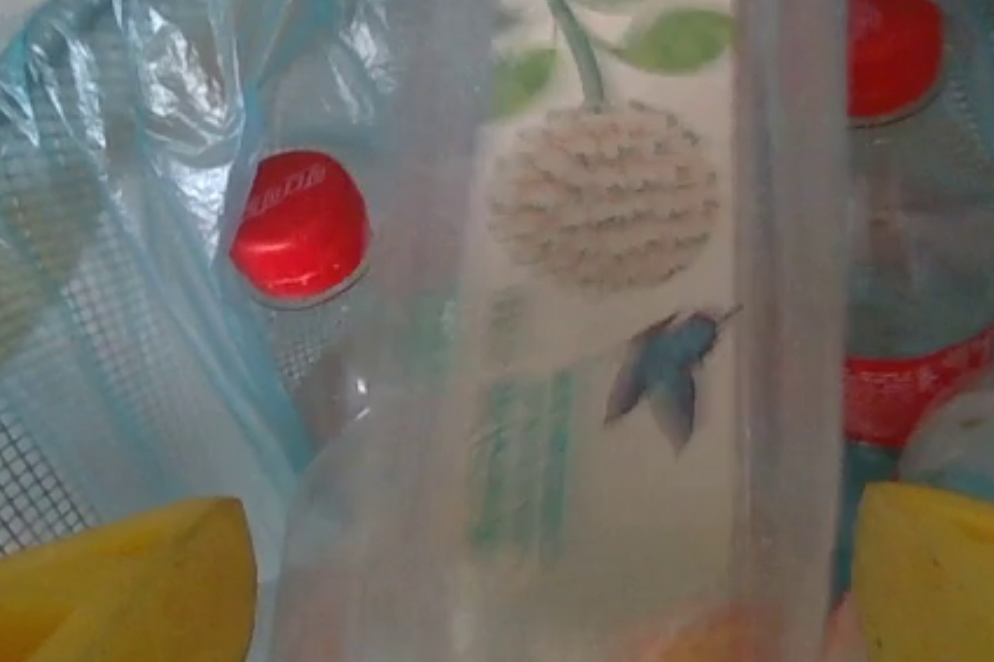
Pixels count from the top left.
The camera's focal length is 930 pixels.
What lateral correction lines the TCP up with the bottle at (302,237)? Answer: That's 1.9 inches to the left.
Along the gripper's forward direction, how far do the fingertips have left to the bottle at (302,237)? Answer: Around 3.8 inches forward.
